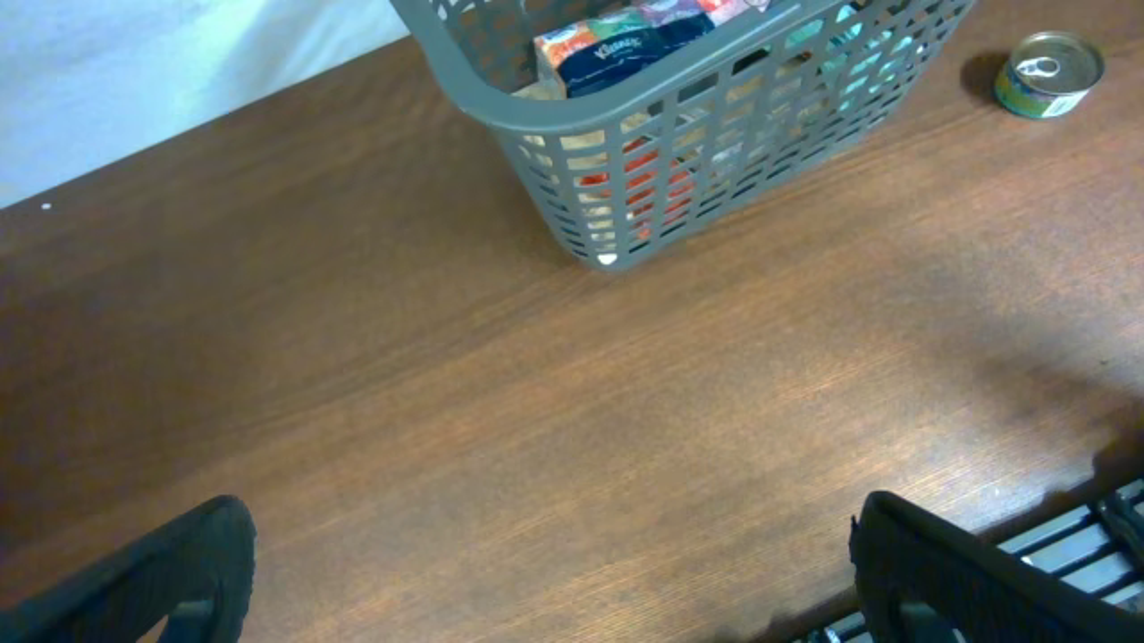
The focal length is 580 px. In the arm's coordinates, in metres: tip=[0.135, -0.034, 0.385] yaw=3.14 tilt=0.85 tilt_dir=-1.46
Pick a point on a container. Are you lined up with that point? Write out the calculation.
Container: at (764, 97)
Where the gripper would land if lowered vertically: (636, 553)
Gap right in the image ≈ 0.097 m
Gap up in the image ≈ 0.270 m
Image right, in the arm's axes = (cos(yaw), sin(yaw)) = (cos(3.14), sin(3.14)) = (-1.000, 0.002)
Image up, in the arm's axes = (-sin(yaw), cos(yaw)) = (-0.002, -1.000)
Move = gap right × image right + gap up × image up = 0.097 × (-1.000, 0.002) + 0.270 × (-0.002, -1.000) = (-0.098, -0.270) m
New position = tip + move = (0.135, -0.034) + (-0.098, -0.270) = (0.037, -0.304) m
Distance to move = √((-0.098)² + (-0.270)²) = 0.287 m
Lined up (within 0.02 m)? 0.287 ≥ 0.02, so no
